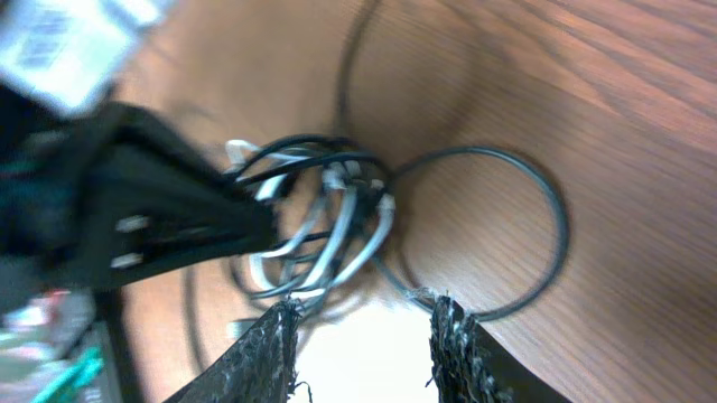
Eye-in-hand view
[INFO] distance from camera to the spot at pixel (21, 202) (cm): 10.9
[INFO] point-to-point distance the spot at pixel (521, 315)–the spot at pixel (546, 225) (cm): 4.9
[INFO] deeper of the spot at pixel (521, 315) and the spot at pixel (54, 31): spot at pixel (521, 315)
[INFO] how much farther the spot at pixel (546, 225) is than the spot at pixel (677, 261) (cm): 3.2
